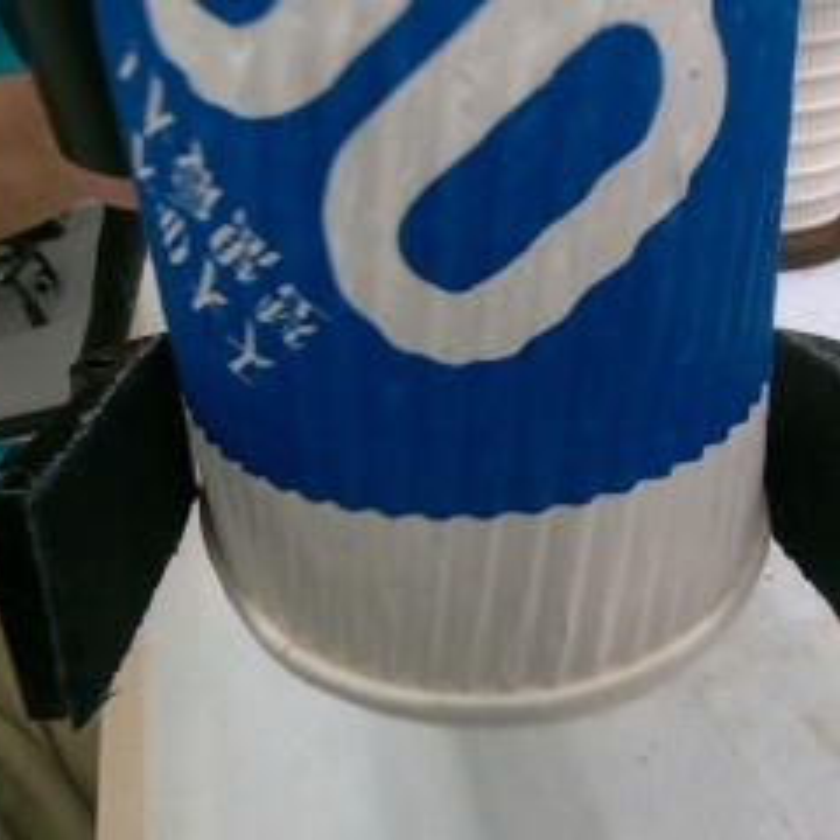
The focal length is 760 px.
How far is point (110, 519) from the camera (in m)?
0.082
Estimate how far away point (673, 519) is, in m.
0.080
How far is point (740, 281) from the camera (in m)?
0.073
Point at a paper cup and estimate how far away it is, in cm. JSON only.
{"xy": [456, 190], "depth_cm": 6.3}
